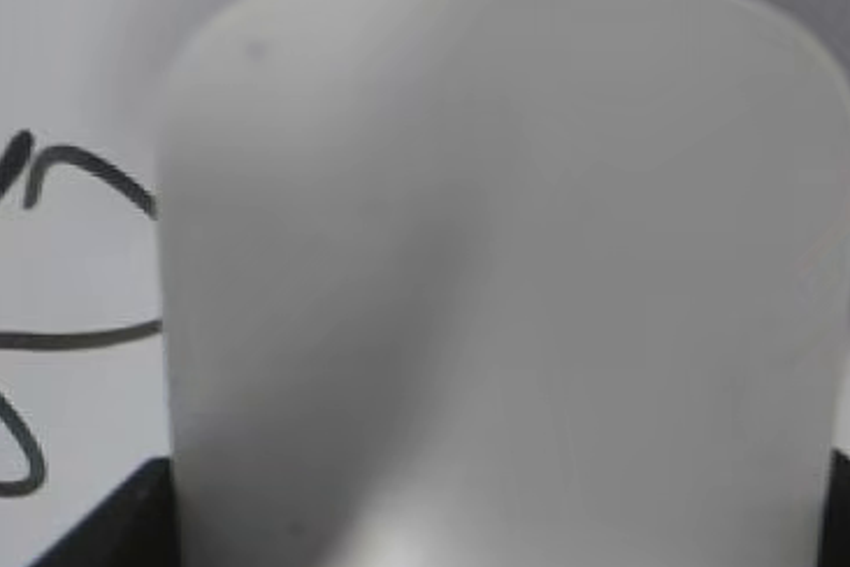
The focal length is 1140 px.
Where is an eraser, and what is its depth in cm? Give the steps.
Position in the image: (509, 333)
Edges: (173, 433), (830, 433)
Size in pixels = 830 − 173 = 657 px
Real size ≈ 6.1 cm
Distance = focal length × real size / size in pixels = 1140 × 6.1 / 657 = 10.6 cm
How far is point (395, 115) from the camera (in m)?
0.098
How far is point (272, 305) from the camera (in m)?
0.102
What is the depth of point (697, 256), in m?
0.101
